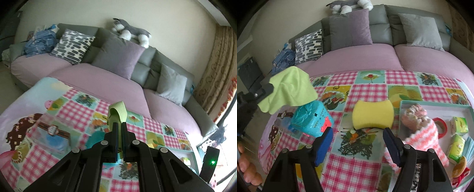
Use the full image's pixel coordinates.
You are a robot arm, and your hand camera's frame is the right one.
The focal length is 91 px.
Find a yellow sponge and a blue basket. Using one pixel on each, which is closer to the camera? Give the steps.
Yellow sponge: pixel (373, 113), depth ≈ 20.6 cm
Blue basket: pixel (312, 118), depth ≈ 16.6 cm
Depths: 16.6 < 20.6
Closer: blue basket
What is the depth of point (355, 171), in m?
0.157
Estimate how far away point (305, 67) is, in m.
0.729
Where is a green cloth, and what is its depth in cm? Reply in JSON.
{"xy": [288, 87], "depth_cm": 12.9}
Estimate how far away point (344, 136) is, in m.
0.219
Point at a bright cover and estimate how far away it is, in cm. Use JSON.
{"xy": [367, 85], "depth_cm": 31.8}
